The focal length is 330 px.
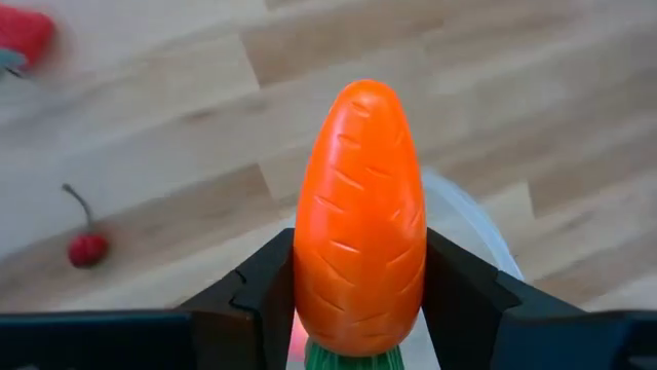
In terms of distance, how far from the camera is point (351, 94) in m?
0.08

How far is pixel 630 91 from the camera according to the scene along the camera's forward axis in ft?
0.83

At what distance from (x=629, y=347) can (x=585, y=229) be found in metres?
0.29

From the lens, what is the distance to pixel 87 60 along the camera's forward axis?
195 millimetres

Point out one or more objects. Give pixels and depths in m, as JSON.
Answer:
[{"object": "cherry", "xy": [87, 247], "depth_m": 0.204}, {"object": "orange carrot", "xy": [359, 258], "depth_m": 0.080}]

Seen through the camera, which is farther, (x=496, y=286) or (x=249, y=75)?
(x=249, y=75)

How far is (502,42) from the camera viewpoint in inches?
9.09

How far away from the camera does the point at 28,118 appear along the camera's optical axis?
0.639 ft

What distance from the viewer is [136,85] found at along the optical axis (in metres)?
0.20

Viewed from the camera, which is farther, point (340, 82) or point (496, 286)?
point (340, 82)

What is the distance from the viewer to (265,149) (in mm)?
220

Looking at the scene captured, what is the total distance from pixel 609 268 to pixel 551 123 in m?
0.14

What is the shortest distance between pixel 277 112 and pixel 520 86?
0.18m

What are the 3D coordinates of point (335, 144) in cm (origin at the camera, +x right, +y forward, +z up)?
(0.1, 8.0, 1.1)

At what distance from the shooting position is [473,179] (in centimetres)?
24.5

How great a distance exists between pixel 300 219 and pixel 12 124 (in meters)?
0.21

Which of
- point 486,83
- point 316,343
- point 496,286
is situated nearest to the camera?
point 496,286

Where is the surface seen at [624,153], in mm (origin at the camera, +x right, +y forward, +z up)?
(236, 264, 28)
